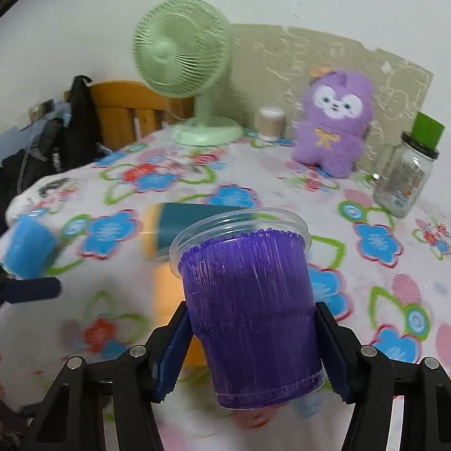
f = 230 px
| distance camera to the purple plastic cup located at (250, 312) | 8.5 cm |
| the purple plastic cup located at (250, 312) breadth | 5.7 cm |
